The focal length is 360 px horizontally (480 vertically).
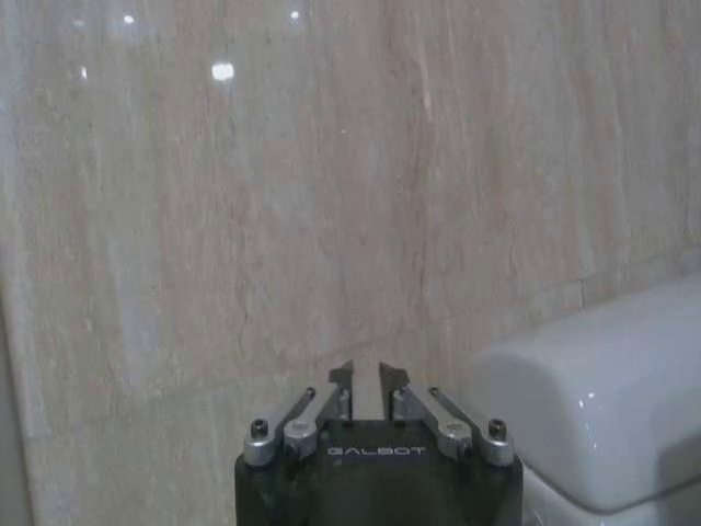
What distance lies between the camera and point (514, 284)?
0.528 meters

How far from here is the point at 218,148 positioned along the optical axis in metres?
0.463

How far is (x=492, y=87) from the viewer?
53.4 cm

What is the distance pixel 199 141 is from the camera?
46.1cm

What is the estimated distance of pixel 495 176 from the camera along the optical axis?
1.728 ft

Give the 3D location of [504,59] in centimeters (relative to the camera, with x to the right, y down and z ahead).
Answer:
(23.9, -24.9, 54.0)

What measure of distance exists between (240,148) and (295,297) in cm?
16.6

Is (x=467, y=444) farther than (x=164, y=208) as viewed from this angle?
No

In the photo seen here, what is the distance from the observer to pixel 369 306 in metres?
0.495

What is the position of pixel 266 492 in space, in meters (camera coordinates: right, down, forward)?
(-0.025, 0.049, 0.104)

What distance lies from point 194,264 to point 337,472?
0.400m

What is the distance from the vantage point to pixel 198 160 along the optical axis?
1.506 ft

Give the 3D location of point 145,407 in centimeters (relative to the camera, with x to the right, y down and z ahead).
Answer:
(-25.7, 12.6, 43.7)

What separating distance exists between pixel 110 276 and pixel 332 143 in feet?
1.024

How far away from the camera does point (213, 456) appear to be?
0.441 meters

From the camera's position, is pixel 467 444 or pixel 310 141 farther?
pixel 310 141

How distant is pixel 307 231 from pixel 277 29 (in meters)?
0.217

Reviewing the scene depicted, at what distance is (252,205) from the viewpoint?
46.5 centimetres

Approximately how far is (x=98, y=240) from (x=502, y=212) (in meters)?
0.553

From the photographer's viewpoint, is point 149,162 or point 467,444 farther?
point 149,162

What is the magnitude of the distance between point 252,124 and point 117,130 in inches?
6.59
